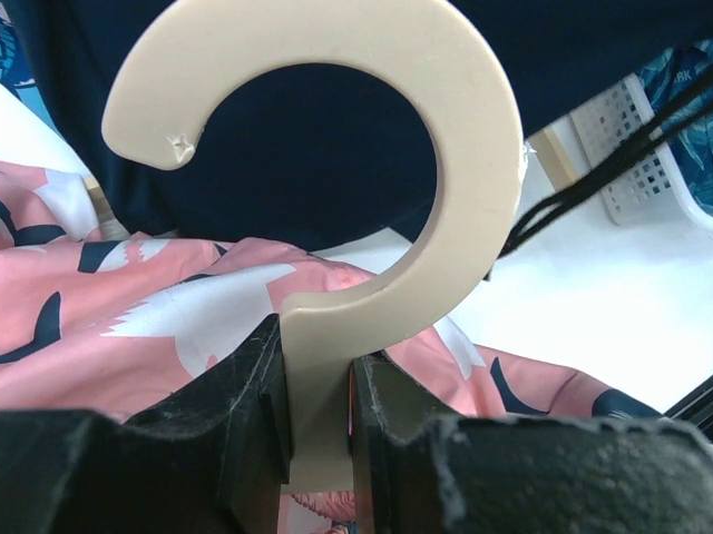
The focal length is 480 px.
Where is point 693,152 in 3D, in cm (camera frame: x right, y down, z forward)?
(28.0, -9.5, 41.0)

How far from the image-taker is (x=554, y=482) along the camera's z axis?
0.101 ft

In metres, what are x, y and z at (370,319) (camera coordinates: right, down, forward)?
(0.003, 0.012, 0.107)

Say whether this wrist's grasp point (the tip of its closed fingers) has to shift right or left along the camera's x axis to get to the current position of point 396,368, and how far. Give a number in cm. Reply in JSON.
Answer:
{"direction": "right", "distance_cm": 1.8}

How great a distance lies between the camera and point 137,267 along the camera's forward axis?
28.6 centimetres

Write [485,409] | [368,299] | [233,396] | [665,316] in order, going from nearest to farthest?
[233,396], [368,299], [485,409], [665,316]

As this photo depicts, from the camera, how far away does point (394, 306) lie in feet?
0.348

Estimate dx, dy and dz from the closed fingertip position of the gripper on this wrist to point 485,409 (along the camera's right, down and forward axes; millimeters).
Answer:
(86, 67, 138)

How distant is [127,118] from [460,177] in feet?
0.211

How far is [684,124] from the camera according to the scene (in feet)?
1.312

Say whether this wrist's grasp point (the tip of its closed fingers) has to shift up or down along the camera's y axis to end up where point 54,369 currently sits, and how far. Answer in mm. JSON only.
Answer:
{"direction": "down", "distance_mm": 28}

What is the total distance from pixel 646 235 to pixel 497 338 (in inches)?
8.91

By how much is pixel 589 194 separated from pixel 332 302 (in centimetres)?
45.4

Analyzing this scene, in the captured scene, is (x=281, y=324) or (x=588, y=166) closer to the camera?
(x=281, y=324)

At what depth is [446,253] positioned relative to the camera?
0.334 ft

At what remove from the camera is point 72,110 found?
278mm

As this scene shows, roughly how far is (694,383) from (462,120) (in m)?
0.529

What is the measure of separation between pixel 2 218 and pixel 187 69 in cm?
27.1

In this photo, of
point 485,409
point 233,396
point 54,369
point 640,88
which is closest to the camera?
point 233,396

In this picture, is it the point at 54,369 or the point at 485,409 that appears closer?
the point at 54,369

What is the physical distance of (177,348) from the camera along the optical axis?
0.229 m

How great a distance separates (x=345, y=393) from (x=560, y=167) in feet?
1.603

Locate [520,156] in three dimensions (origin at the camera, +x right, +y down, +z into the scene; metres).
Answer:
(0.031, -0.021, 0.093)

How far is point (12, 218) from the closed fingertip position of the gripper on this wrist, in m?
0.252

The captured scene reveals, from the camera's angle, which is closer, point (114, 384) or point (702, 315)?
point (114, 384)

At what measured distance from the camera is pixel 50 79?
26.0 centimetres

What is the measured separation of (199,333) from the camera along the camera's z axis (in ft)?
0.772
